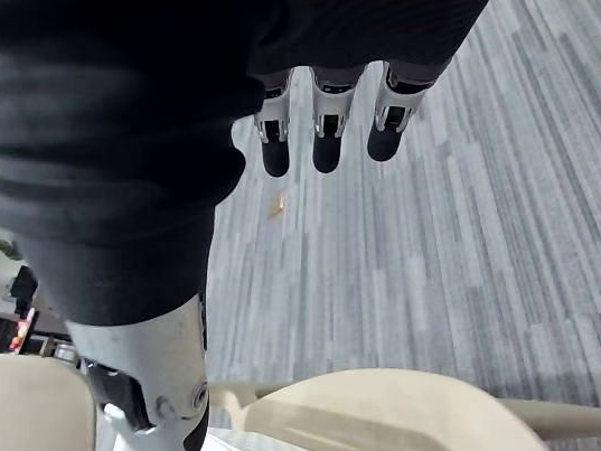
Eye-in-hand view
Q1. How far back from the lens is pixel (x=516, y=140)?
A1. 72.7 cm

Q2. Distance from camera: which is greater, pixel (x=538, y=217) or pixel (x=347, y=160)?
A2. Pixel (x=347, y=160)

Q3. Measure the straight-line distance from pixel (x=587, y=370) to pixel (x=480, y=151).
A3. 48.2 cm

